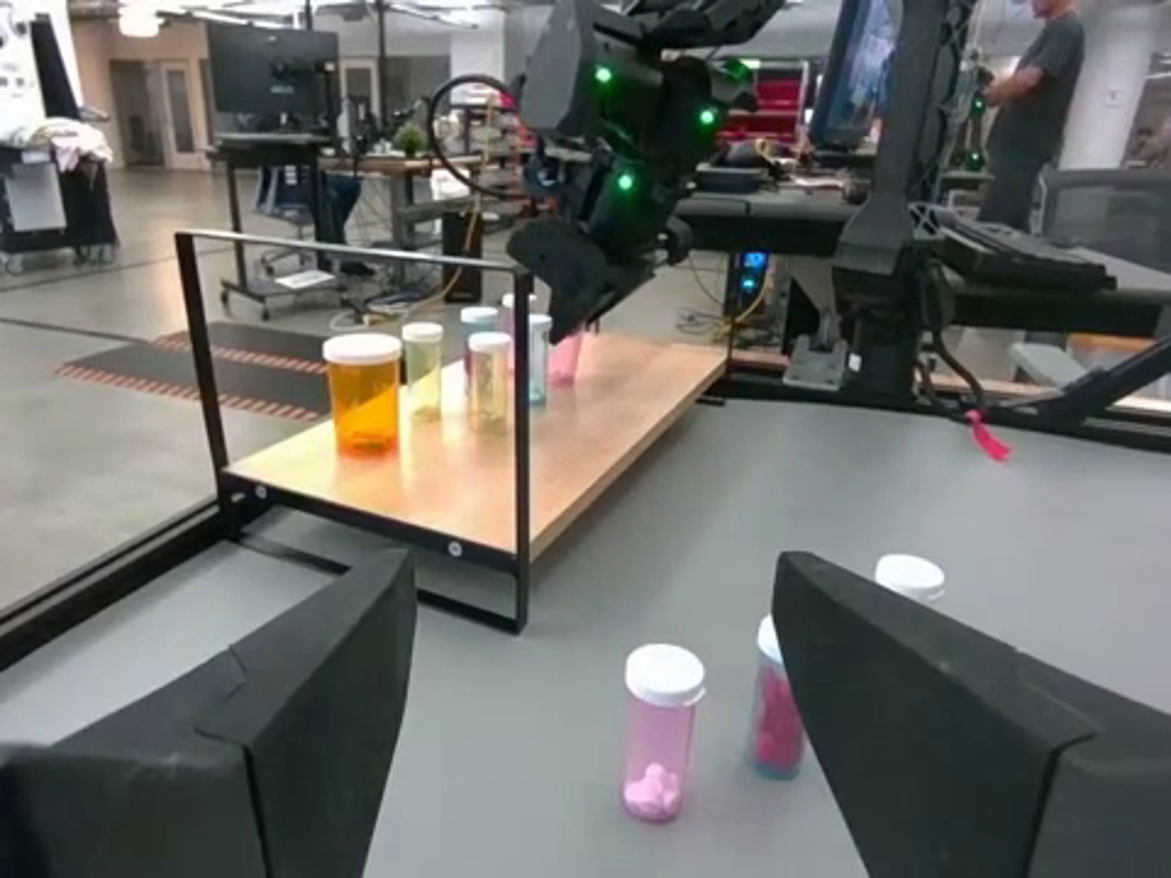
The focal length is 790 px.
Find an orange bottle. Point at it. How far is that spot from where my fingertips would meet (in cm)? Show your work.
Where the fingertips would meet: pixel (600, 584), depth ≈ 11.0 cm
Orange bottle: pixel (367, 386), depth ≈ 47.8 cm
Ahead = object depth - fingertip depth = 47.8 - 11.0 = 36.8 cm
Right of the fingertips ≈ -10.7 cm
Down from the fingertips ≈ -5.5 cm
Total distance = √(ahead² + right² + down²) = √(36.8² + (-10.7)² + (-5.5)²) = 38.7 cm
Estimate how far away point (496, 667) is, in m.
0.380
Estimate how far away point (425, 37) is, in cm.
374.6
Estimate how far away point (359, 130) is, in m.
3.415
